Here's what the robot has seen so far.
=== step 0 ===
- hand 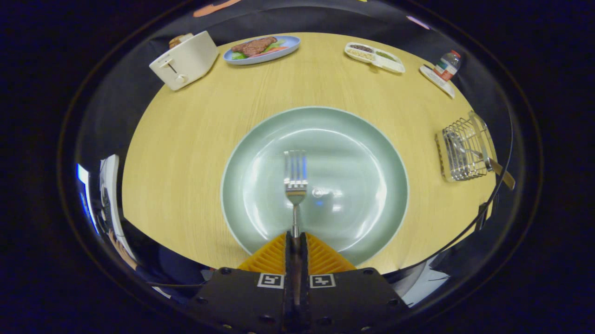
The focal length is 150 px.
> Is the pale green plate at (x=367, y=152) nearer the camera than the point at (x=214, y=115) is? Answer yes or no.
yes
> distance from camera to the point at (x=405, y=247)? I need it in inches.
5.7 inches.
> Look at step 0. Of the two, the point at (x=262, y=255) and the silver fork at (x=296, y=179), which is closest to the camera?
the point at (x=262, y=255)
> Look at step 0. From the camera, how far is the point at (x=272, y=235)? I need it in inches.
Maybe 5.8 inches.
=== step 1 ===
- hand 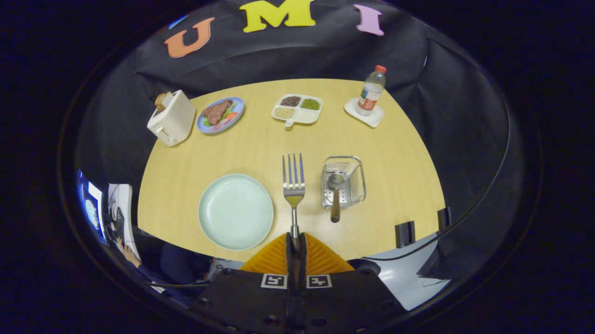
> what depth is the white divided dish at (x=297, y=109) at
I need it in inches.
Close to 18.5 inches.
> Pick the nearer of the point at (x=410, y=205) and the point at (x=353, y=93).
The point at (x=410, y=205) is closer.
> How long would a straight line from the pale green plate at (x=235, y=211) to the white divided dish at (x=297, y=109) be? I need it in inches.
16.0 inches
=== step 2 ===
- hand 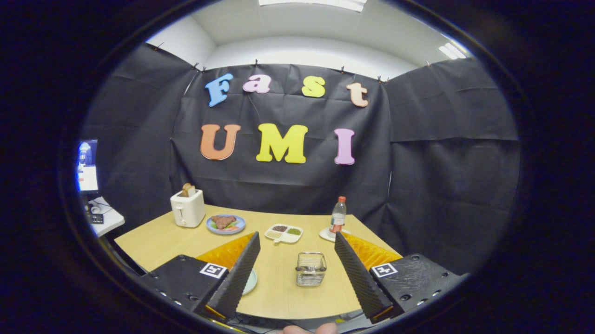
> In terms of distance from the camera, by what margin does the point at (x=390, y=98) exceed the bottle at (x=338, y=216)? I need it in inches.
The point at (x=390, y=98) is 17.2 inches farther back.
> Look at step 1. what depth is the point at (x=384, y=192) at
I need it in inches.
Looks like 13.5 inches.
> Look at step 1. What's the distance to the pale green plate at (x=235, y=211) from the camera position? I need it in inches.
12.9 inches or so.
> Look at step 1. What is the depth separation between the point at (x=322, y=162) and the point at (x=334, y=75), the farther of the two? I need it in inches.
12.0 inches farther.
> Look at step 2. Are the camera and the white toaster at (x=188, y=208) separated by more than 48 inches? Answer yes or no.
no
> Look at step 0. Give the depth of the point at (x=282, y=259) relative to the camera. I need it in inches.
The camera is 3.6 inches from the point at (x=282, y=259).
